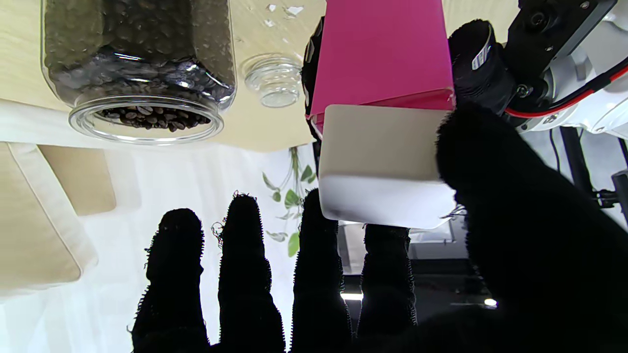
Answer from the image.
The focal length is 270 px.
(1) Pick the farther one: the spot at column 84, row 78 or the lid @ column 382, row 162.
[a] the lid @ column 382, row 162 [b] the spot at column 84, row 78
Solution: b
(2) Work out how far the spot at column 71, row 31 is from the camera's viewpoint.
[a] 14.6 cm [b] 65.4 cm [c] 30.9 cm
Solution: a
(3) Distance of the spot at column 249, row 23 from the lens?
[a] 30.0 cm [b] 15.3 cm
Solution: a
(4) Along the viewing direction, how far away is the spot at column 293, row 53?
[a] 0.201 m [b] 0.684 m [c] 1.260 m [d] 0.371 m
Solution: d
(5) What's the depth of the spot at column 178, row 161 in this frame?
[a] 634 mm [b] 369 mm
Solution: a
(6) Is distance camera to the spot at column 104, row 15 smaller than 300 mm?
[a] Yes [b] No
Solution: a
